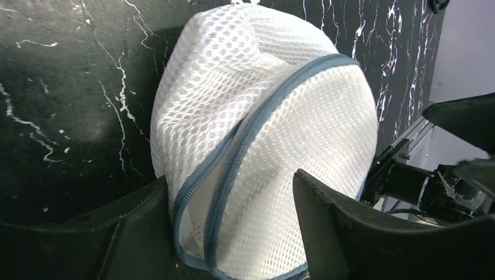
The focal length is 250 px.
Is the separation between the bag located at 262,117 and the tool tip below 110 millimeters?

Yep

